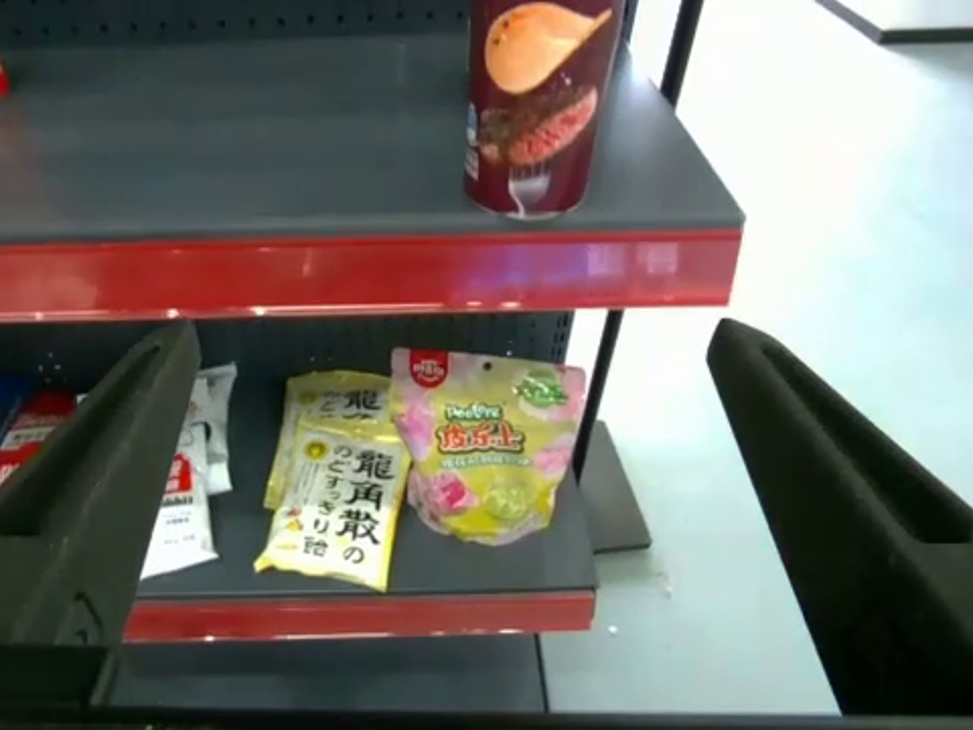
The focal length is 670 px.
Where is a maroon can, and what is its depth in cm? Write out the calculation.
Pixel: (540, 102)
Opposite edges: (469, 105), (597, 110)
Size in the image = sqrt((597 - 469)**2 + (110 - 105)**2) = 128 px
Actual size ~ 6.0 cm
Depth = focal length * actual size / size in the image = 670 * 6.0 / 128 = 31.4 cm
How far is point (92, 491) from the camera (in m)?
0.083
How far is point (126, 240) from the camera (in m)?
0.347
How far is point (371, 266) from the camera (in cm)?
34.8
